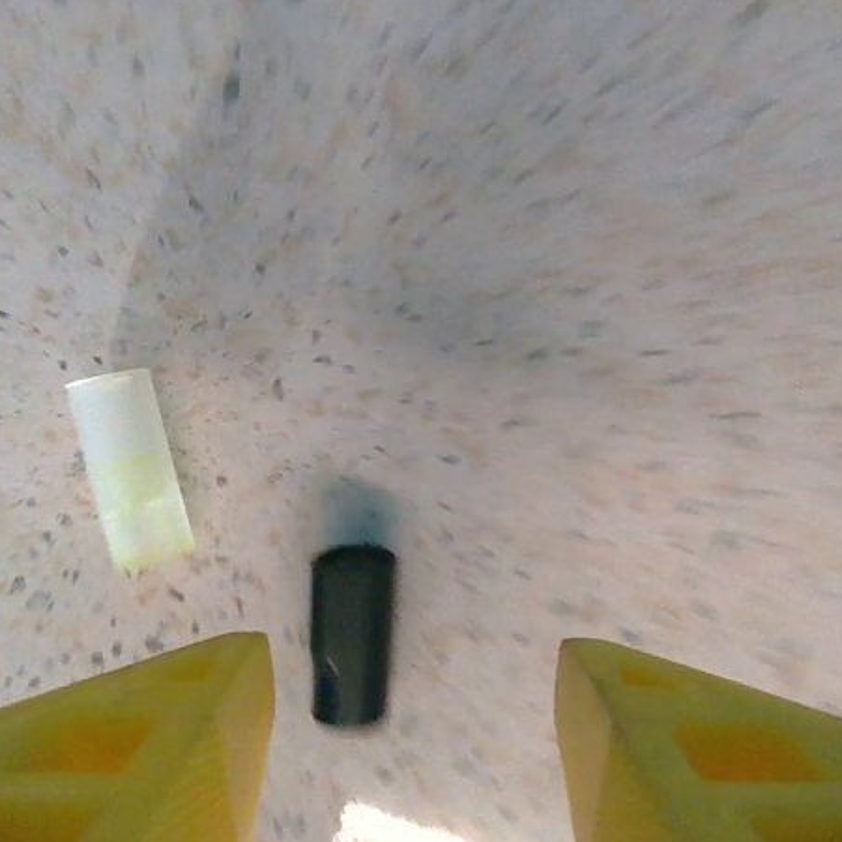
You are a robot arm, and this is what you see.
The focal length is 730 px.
(1) When the pale cap located at x=130, y=470 is moved to the black cap located at x=352, y=631, is the motion up or down in the image?
(A) down
(B) up
Solution: A
(2) Is the width of the pale cap located at x=130, y=470 under 4 centimetres?
(A) No
(B) Yes
Solution: B
(3) In this wrist-camera shot, is the pale cap located at x=130, y=470 to the right or the left of the black cap located at x=352, y=631?
(A) right
(B) left
Solution: B
(4) Quick check: is the black cap located at x=352, y=631 more than 3 centimetres wide?
(A) No
(B) Yes
Solution: A
